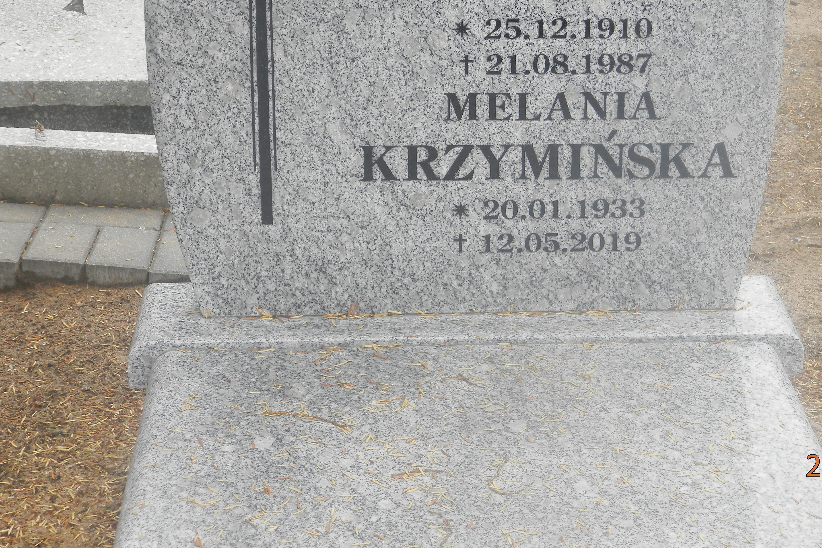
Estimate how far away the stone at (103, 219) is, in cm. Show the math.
Edge pixels: (46, 213), (161, 220)
True span ~ 20.0 cm
Span in the image = sqrt((161 - 46)**2 + (220 - 213)**2) = 115 px
Focal length ~ 2020 px
Distance from the camera = focal length * true span / span in the image = 2020 * 20.0 / 115 = 351.3 cm
